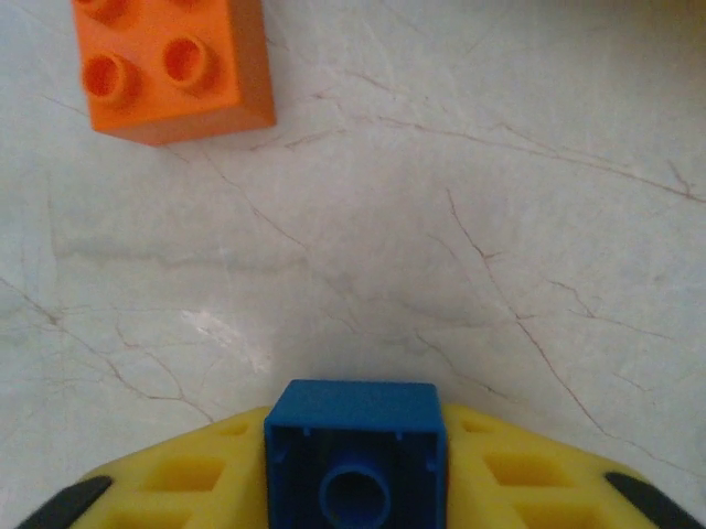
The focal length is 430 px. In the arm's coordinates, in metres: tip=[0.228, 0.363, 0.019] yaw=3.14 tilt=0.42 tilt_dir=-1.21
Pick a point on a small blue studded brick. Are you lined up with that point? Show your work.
Small blue studded brick: pixel (355, 457)
Going straight down, the gripper lands at: (354, 429)
Gap right in the image ≈ 0.002 m
Gap up in the image ≈ 0.001 m
Image right, in the arm's axes = (cos(yaw), sin(yaw)) = (cos(3.14), sin(3.14)) = (-1.000, 0.002)
Image up, in the arm's axes = (-sin(yaw), cos(yaw)) = (-0.002, -1.000)
Move = gap right × image right + gap up × image up = 0.002 × (-1.000, 0.002) + 0.001 × (-0.002, -1.000) = (-0.002, -0.001) m
Target = tip + move = (0.228, 0.363) + (-0.002, -0.001) = (0.226, 0.362) m
Distance to move = √((-0.002)² + (-0.001)²) = 0.002 m
Lined up (within 0.02 m)? 0.002 < 0.02, so yes
